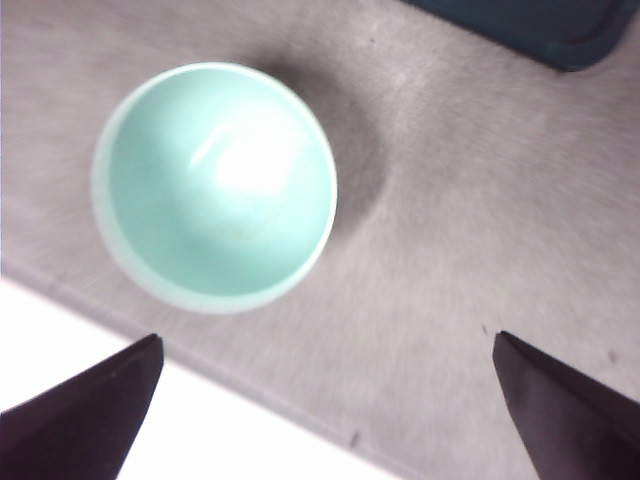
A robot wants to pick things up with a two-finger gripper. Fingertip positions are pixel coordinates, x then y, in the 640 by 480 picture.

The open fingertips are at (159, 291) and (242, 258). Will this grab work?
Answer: No

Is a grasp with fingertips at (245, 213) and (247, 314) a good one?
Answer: Yes

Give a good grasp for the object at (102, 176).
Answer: [[230, 215], [244, 316]]

